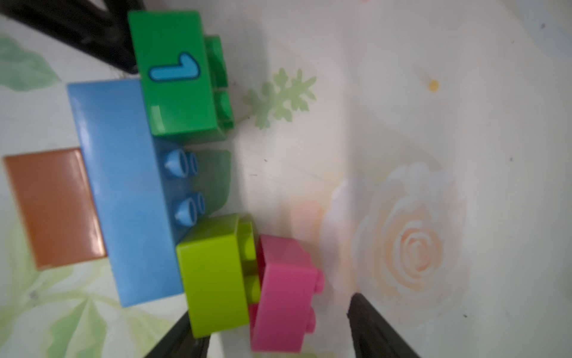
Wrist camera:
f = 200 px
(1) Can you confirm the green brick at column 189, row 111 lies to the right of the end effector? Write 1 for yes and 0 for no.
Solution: 0
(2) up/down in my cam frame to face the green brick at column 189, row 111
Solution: Up
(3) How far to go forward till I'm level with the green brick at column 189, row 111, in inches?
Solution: 0.2 inches
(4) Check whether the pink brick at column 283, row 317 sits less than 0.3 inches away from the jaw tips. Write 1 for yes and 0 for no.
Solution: 0
